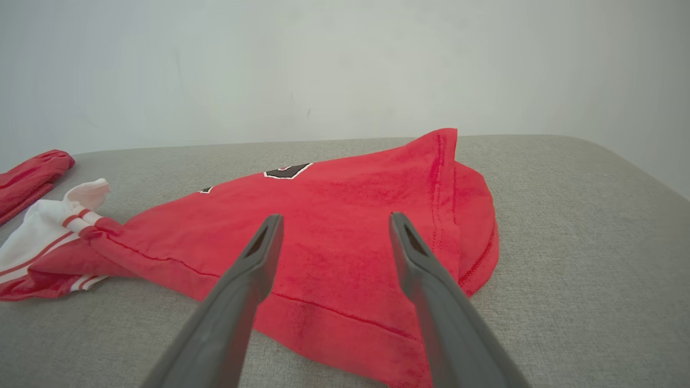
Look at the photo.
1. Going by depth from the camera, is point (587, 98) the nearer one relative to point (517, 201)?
No
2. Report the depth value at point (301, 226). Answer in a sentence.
Along the camera's viewing axis, point (301, 226) is 8.1 inches out.
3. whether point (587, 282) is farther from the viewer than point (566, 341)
Yes
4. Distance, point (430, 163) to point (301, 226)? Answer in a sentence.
The distance from point (430, 163) to point (301, 226) is 5.1 inches.
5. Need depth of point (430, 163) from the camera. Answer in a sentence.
Point (430, 163) is at a depth of 9.4 inches.
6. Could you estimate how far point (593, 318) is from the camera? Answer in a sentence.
By my estimate, point (593, 318) is 6.5 inches from the camera.
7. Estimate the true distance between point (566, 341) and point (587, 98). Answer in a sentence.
The actual distance between point (566, 341) and point (587, 98) is close to 23.6 inches.
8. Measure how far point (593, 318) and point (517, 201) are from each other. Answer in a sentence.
The distance separating point (593, 318) and point (517, 201) is roughly 4.9 inches.
